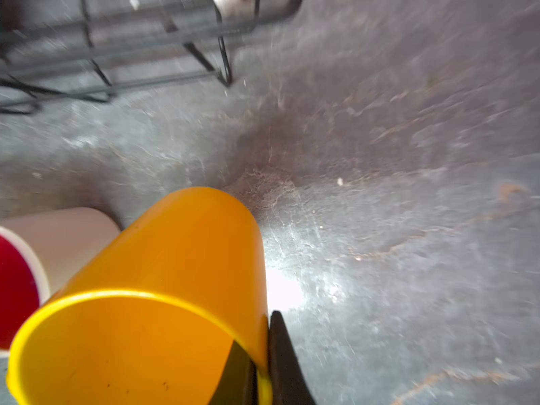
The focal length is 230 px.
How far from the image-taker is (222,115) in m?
0.20

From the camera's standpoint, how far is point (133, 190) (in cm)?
21.0

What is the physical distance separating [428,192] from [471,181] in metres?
0.03

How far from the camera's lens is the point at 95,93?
7.91 inches

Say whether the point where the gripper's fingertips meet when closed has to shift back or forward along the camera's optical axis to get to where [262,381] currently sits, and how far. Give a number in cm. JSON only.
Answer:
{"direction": "back", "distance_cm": 3.2}

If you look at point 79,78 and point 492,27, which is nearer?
point 492,27

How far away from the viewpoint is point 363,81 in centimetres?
18.7

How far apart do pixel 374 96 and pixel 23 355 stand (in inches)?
9.32

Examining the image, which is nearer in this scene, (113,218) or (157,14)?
(157,14)

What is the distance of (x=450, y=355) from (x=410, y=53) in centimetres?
24.0

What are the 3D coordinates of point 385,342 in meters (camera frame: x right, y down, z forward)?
(0.102, 0.116, 0.212)

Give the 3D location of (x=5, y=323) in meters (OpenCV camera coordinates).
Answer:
(-0.194, 0.083, 0.156)

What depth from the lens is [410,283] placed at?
0.20m

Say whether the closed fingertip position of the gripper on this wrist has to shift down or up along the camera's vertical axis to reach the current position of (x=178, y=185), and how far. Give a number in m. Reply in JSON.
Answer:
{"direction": "up", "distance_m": 0.063}

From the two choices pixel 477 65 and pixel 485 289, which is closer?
pixel 477 65

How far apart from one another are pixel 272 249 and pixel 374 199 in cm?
9.6

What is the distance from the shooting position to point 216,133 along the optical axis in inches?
7.83

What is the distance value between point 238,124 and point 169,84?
0.232 feet

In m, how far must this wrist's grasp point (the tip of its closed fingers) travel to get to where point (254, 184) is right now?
0.12

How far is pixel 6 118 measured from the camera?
209mm

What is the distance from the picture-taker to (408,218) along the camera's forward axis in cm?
19.8

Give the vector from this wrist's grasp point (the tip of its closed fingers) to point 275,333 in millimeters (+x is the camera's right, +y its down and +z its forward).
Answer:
(8, -8, -19)

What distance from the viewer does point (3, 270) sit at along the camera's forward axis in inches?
6.66

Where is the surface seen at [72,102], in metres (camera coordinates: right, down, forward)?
(-0.189, -0.090, 0.203)

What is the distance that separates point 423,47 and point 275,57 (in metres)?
0.12
